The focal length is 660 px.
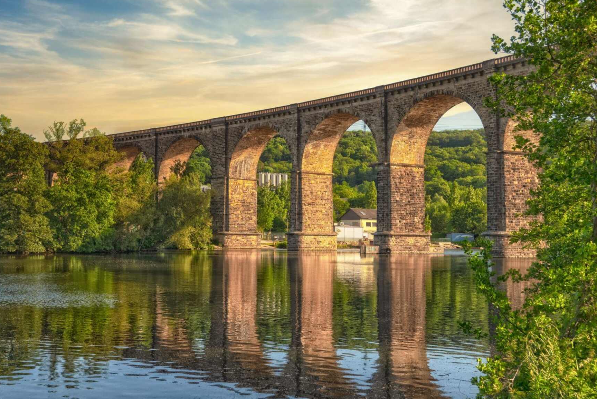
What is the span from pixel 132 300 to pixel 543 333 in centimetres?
1372

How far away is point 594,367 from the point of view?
6.23 meters

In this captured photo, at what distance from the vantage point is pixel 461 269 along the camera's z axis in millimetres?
34989

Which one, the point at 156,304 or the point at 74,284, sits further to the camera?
the point at 74,284

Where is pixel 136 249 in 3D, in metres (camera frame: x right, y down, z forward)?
(-13.95, 4.34, 56.32)

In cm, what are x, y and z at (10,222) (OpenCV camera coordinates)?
(-2112, 168, 4767)

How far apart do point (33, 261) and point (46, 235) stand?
9286 millimetres

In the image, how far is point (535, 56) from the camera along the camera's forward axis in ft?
28.4

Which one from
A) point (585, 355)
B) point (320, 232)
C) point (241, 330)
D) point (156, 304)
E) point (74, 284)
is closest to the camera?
point (585, 355)

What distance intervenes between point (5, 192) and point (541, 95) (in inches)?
1883

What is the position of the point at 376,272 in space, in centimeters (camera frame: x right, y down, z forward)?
(367, 345, 3090)

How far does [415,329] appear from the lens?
13.9m

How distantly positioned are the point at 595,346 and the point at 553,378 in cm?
67

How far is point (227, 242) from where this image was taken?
61.1 m

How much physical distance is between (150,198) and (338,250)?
21672 mm

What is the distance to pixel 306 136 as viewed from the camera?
2144 inches

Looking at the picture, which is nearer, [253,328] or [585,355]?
[585,355]

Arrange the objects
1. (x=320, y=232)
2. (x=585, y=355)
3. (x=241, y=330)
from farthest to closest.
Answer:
1. (x=320, y=232)
2. (x=241, y=330)
3. (x=585, y=355)

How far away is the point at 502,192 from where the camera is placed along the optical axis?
3964 centimetres

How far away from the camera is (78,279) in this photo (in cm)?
2613

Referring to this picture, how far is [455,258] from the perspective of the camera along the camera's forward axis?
49.9 m

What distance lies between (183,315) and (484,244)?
10.1 metres

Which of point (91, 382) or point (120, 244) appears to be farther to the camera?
point (120, 244)
